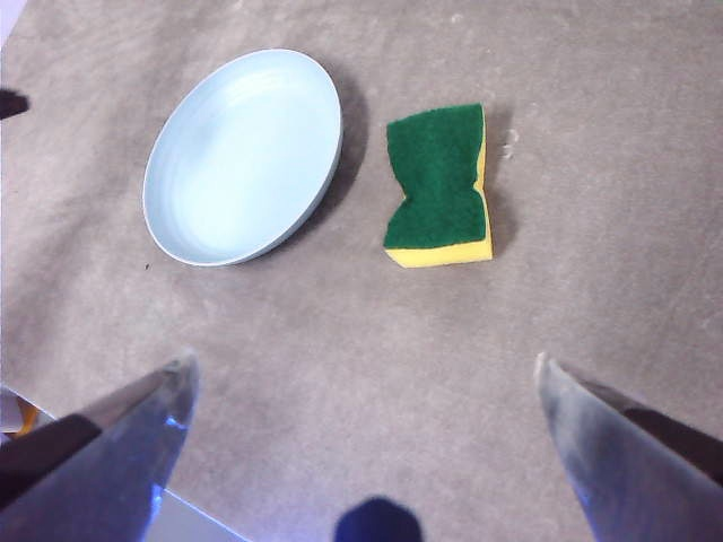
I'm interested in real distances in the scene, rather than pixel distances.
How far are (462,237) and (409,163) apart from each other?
0.218 ft

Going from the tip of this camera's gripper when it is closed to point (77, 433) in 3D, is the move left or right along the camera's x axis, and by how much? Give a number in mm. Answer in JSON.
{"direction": "left", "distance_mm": 42}

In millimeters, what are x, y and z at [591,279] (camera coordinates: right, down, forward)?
(129, 6, 299)

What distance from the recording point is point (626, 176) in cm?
30.8

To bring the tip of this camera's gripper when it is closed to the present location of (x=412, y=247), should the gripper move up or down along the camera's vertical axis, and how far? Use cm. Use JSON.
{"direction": "up", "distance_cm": 3.9}

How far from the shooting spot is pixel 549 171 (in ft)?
1.082

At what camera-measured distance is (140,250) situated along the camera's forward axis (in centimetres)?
47.2

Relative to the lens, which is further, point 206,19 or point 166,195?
point 206,19

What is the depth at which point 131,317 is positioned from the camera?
1.477 ft

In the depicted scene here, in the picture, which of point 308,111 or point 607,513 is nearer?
point 607,513

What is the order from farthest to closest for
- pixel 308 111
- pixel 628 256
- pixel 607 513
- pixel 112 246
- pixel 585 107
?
pixel 112 246 > pixel 308 111 > pixel 585 107 > pixel 628 256 > pixel 607 513

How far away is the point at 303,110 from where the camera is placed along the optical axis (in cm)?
42.9

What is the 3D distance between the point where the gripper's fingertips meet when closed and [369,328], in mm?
216

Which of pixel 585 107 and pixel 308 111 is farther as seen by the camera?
pixel 308 111

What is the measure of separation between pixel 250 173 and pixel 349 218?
111 millimetres

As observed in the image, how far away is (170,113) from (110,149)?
0.082 m

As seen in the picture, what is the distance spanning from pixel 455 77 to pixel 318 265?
0.577ft

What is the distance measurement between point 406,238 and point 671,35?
21.2cm

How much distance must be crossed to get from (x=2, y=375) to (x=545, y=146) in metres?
0.536

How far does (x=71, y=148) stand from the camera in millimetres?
574

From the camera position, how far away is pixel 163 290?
0.444 m

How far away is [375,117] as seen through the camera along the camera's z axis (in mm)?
405

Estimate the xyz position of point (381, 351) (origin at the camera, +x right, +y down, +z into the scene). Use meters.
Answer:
(0.007, 0.055, 0.340)

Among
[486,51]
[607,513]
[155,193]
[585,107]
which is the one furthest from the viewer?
[155,193]

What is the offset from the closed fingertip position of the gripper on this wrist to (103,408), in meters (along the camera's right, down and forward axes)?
(-0.042, -0.004, -0.053)

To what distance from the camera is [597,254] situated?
301 millimetres

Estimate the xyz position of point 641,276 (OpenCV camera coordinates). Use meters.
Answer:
(0.152, 0.004, 0.288)
